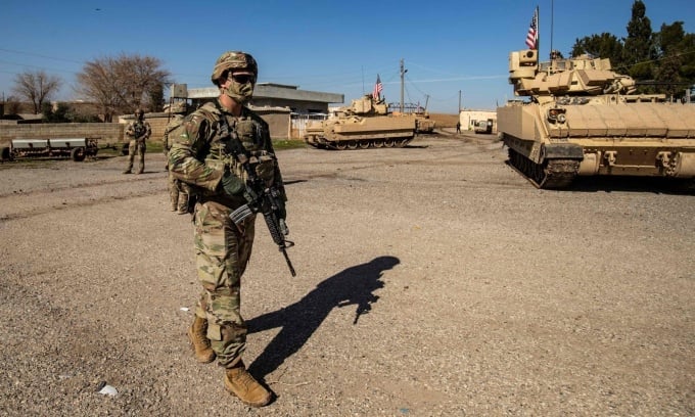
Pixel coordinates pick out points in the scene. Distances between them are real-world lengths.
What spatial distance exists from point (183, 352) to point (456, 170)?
13016mm

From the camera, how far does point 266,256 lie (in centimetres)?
606

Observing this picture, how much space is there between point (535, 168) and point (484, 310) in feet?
27.7

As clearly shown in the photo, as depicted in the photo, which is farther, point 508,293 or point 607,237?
point 607,237

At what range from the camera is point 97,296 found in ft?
15.3

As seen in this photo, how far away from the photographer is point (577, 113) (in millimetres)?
10109

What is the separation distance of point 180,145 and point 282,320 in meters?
1.82

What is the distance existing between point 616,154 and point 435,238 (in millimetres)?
5295

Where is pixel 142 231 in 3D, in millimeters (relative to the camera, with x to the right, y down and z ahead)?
(-3008, 338, 7352)

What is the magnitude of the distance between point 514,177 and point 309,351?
1122cm

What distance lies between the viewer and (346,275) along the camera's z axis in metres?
5.27

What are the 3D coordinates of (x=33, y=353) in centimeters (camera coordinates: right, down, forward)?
(-219, 101, 349)

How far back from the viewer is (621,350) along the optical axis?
3.54 meters

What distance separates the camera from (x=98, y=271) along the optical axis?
545 centimetres

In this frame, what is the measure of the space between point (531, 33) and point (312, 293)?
18.2 meters

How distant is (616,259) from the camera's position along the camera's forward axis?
227 inches

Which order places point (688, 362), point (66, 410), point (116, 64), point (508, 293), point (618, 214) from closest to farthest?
1. point (66, 410)
2. point (688, 362)
3. point (508, 293)
4. point (618, 214)
5. point (116, 64)

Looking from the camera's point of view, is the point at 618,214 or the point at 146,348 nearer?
the point at 146,348

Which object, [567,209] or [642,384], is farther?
[567,209]

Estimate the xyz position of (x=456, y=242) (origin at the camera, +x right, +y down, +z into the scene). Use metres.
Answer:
(1.43, 0.45, 6.57)

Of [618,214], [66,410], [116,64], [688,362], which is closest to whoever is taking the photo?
[66,410]

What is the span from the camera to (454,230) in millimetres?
7258

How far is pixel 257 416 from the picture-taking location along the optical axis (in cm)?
279
